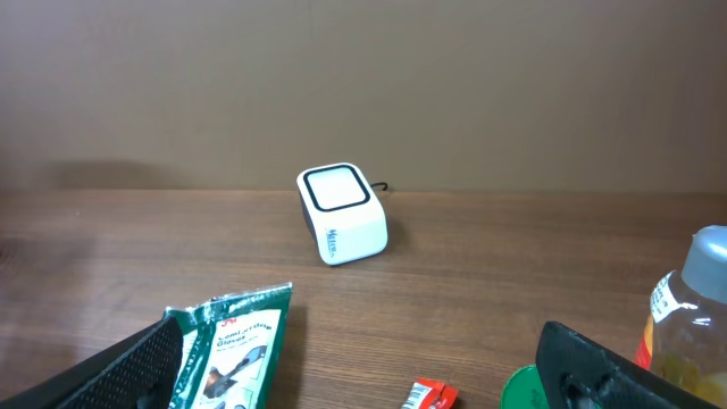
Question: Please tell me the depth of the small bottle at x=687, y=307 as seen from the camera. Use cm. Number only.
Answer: 18.2

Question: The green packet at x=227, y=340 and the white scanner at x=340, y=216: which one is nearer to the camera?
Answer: green packet

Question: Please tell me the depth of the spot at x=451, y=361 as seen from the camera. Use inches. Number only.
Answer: 12.3

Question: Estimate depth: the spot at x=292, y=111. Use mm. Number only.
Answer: 619

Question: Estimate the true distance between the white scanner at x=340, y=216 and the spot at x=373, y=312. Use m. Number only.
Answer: 0.124

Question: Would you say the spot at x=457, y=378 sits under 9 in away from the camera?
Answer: No

